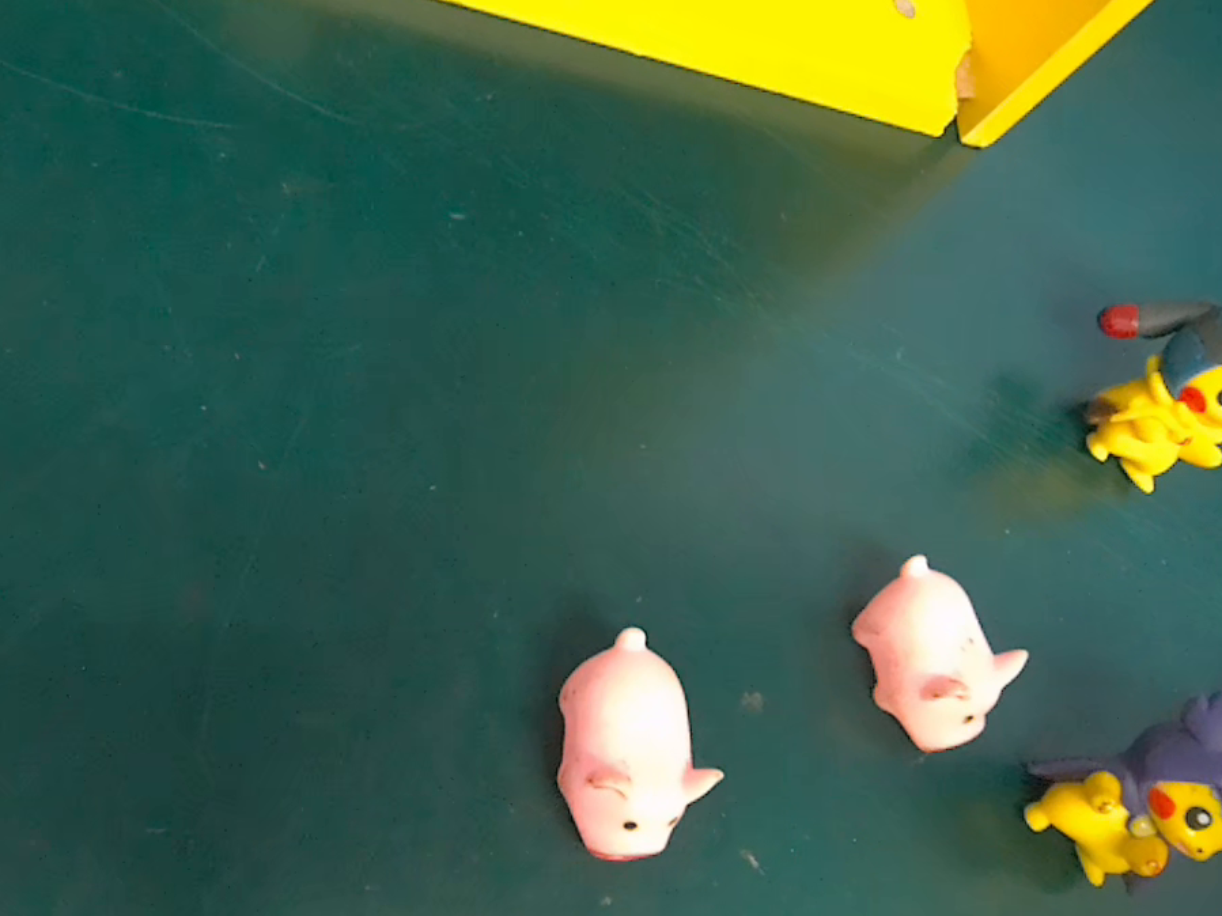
### Judging by the image, how wide do you think the pig is?
0.03 metres

### distance camera the pig
0.21 metres

